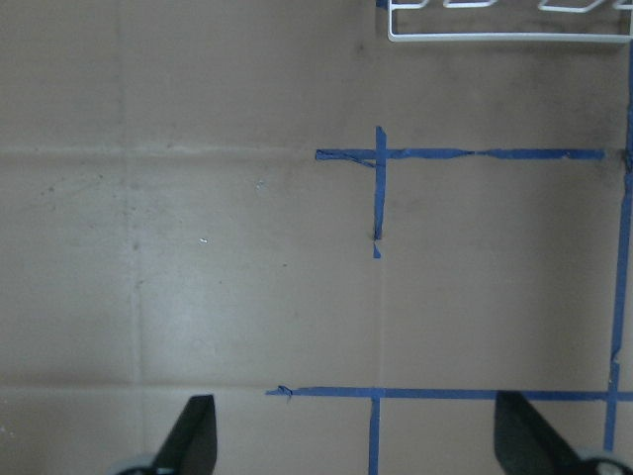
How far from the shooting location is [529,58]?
1.426 feet

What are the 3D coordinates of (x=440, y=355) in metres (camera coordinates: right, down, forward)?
(0.124, 0.120, 0.468)

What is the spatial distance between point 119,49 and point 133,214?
160 mm

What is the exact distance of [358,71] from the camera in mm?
441

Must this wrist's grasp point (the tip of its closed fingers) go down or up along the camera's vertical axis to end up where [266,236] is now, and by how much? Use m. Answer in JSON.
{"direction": "up", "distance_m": 0.059}

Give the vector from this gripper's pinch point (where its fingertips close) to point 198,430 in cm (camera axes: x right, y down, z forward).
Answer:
(-4.5, -0.5, -3.5)

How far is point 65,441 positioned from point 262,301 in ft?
0.87

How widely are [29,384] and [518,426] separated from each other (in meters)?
0.52

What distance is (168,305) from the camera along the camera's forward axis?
0.47 m

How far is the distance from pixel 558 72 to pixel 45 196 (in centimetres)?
51.8

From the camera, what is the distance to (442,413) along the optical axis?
47.4cm

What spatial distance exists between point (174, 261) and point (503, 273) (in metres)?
0.33

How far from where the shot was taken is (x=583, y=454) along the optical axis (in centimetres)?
47.3

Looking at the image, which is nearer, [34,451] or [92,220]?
[92,220]

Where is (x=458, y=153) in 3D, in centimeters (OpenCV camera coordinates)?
(13.6, -8.1, 44.7)

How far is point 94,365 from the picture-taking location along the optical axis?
18.97 inches

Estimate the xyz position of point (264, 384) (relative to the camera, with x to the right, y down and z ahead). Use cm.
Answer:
(-5.6, 15.2, 47.8)

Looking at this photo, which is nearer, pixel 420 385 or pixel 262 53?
pixel 262 53

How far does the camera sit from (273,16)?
43.8 centimetres

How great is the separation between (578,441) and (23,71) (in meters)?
0.67

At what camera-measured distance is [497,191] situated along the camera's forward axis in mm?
449

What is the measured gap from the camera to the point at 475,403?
472 mm

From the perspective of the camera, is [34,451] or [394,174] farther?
[34,451]

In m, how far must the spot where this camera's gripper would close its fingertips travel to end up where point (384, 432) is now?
0.35

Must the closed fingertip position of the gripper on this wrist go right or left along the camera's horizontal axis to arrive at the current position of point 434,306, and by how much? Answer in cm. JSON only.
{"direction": "right", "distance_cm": 10.5}
